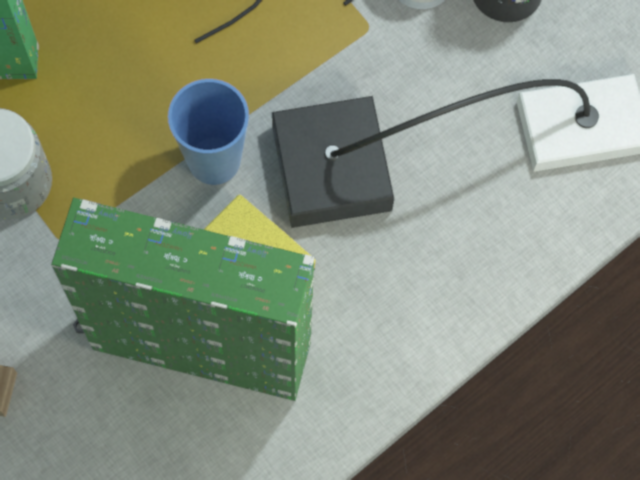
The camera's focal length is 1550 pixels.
Compute the depth of the surface at (x=220, y=346) in camera coordinates. Answer in a sentence.
It's 4.4 feet away.

what is distance of the surface at (x=323, y=205) to the camera
Tell me briefly.
4.9 feet or so.

For this photo, is the cup seen at (x=210, y=127) or the box seen at (x=187, y=297) closer to the camera? Answer in a sentence.
The box is closer to the camera.

For the log: distance between the surface at (x=413, y=323) and the cup seen at (x=210, y=127)? Tell me briefly.
Close to 0.9 feet.

What depth would a depth sensor at the camera report for the surface at (x=413, y=323)? Tell me briefly.
Around 4.9 feet.

Can you tell how far the surface at (x=255, y=5) is from the camera? Tell me briefly.
Estimated at 5.2 feet.

How far does the surface at (x=171, y=211) lie from the point of view of this shot? Tell me briefly.
Roughly 5.0 feet from the viewpoint.

